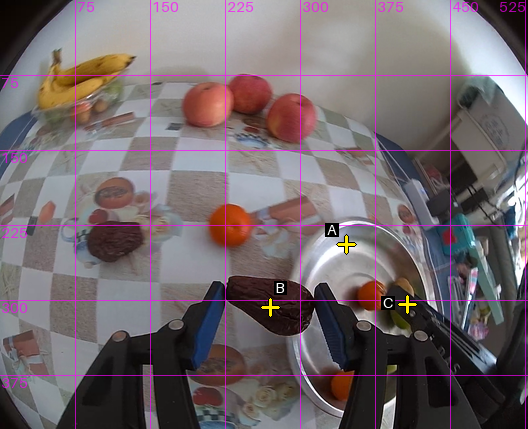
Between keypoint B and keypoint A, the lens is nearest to keypoint B.
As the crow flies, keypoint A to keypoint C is 117 mm.
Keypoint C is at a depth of 124 mm.
